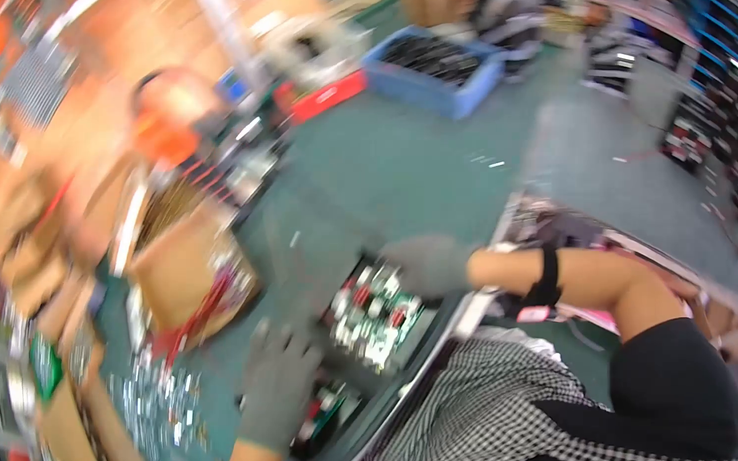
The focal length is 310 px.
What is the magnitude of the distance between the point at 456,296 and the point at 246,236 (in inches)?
15.52

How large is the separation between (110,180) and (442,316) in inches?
30.43

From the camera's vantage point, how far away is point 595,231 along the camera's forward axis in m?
0.43

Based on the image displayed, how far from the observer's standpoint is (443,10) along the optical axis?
677 mm

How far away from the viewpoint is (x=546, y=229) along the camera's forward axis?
30.74 inches

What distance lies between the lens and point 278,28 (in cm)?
65.8

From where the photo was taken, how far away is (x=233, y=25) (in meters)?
0.54

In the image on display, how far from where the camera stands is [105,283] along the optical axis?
600 millimetres

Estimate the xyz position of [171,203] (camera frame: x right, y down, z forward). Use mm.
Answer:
(-459, -53, 601)

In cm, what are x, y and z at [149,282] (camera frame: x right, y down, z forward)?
(-41.8, 10.9, 47.0)

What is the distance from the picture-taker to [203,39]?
65.3 centimetres

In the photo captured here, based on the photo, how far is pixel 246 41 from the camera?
60.3cm

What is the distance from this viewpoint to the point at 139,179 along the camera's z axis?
0.54 m

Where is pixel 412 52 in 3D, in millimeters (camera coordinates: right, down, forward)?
(97, -394, 593)

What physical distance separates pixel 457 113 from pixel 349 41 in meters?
0.38
